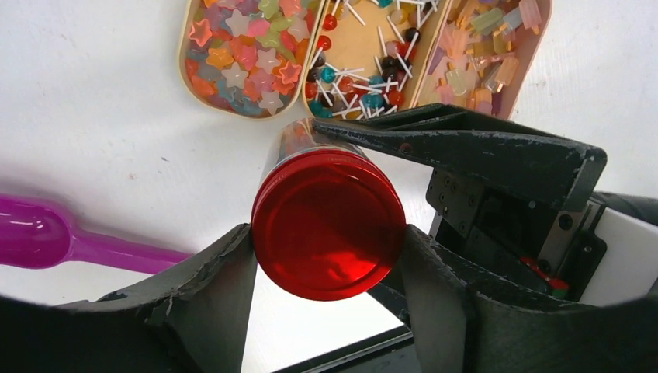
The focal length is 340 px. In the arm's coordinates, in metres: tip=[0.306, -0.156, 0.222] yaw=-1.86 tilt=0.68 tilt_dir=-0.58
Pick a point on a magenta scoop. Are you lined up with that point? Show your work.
Magenta scoop: at (44, 240)
Going straight down, the gripper lands at: (329, 231)
Offset right in the image: about -0.217 m
Offset up in the image: about -0.058 m
Image right, in the arm's axes = (cos(yaw), sin(yaw)) = (cos(-1.86), sin(-1.86)) = (-0.285, -0.958)
Image up, in the arm's axes = (-sin(yaw), cos(yaw)) = (0.958, -0.285)
Move = offset right * image right + offset up * image up = -0.217 * (-0.285, -0.958) + (-0.058) * (0.958, -0.285) = (0.006, 0.224) m
New position = tip + move = (0.306, -0.156) + (0.006, 0.224) = (0.312, 0.068) m
Length of the move = sqrt(0.006^2 + 0.224^2) = 0.224 m
Lined up (within 0.02 m)? 0.224 >= 0.02, so no
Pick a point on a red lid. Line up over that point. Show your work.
Red lid: at (327, 214)
Going straight down, the gripper lands at: (329, 231)
Offset right in the image: about -0.004 m
Offset up in the image: about 0.012 m
Image right, in the arm's axes = (cos(yaw), sin(yaw)) = (cos(-1.86), sin(-1.86)) = (-0.285, -0.958)
Image up, in the arm's axes = (-sin(yaw), cos(yaw)) = (0.958, -0.285)
Move = offset right * image right + offset up * image up = -0.004 * (-0.285, -0.958) + 0.012 * (0.958, -0.285) = (0.013, 0.000) m
New position = tip + move = (0.306, -0.156) + (0.013, 0.000) = (0.319, -0.156) m
Length of the move = sqrt(0.013^2 + 0.000^2) = 0.013 m
Lined up before the move (within 0.02 m)? 0.013 < 0.02, so yes
